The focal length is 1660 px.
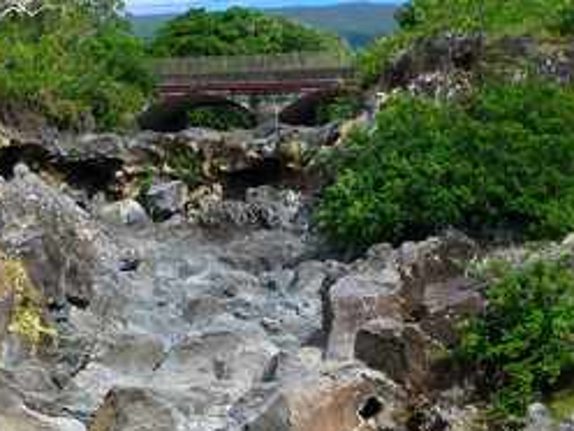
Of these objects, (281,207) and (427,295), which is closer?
(427,295)

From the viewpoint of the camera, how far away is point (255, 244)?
25.2m

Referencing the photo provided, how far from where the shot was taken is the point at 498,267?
16.4 m

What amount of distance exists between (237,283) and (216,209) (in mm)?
6901

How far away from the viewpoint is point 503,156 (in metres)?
21.4

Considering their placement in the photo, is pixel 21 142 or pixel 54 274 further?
pixel 21 142

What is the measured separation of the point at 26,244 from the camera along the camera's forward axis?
1921cm

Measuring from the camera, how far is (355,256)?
875 inches

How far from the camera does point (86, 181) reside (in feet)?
98.2

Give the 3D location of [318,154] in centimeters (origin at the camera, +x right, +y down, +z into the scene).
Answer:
(53, -106, 2871)

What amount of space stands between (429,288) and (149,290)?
4.56 metres

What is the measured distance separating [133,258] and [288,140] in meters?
8.40

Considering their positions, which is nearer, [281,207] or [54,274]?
[54,274]

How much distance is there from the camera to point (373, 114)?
28.1 metres

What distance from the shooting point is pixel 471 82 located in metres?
27.3

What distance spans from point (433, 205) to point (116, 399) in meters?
8.43

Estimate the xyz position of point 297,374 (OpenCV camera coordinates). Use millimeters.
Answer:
(88, 1375, 14436)

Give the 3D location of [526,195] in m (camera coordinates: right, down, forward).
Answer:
(3.01, -0.25, 21.01)

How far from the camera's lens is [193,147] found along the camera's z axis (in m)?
30.4

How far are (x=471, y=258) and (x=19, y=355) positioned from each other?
17.5 feet

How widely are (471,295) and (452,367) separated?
3.78 ft
